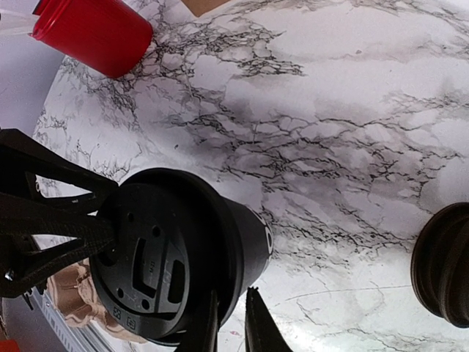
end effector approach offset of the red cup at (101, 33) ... 24 centimetres
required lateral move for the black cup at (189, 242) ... left
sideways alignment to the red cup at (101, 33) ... left: 16 centimetres
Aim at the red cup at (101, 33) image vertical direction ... up
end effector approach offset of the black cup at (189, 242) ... 1 centimetre
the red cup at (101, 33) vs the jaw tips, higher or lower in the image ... higher
